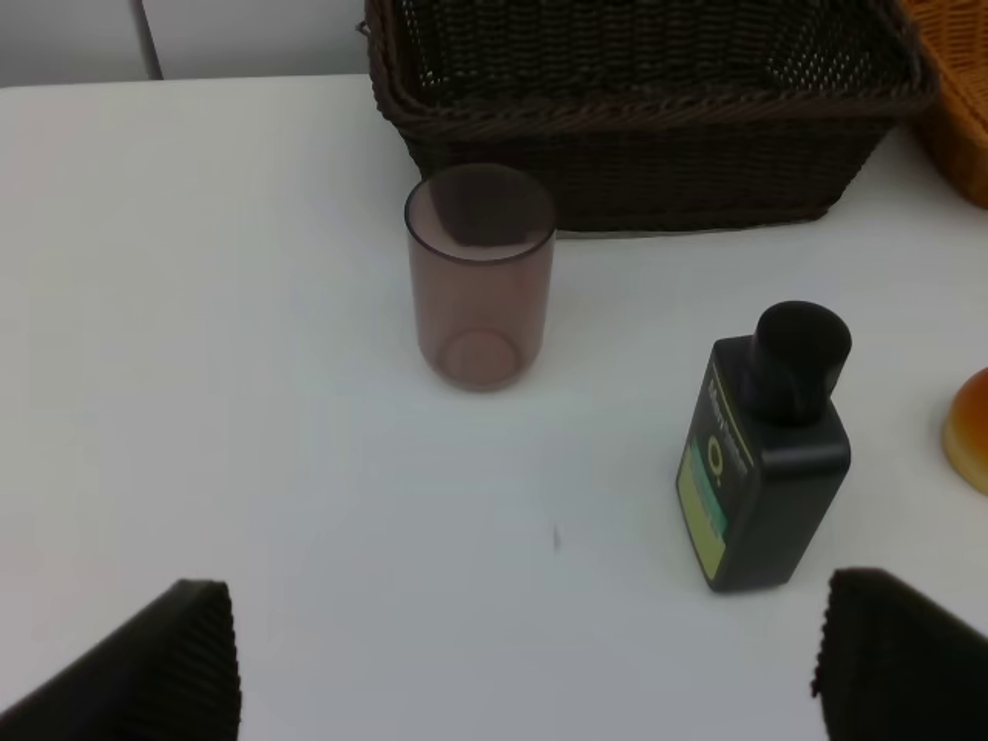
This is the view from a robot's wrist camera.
**If this image were projected onto a see-through screen, is the dark basket at (659, 115) on the left or right for viewers behind the screen?
(A) right (B) left**
(B) left

**If the robot turns its camera a little to the left, does the dark basket at (659, 115) move toward the middle of the view?
(A) no (B) yes**
(A) no

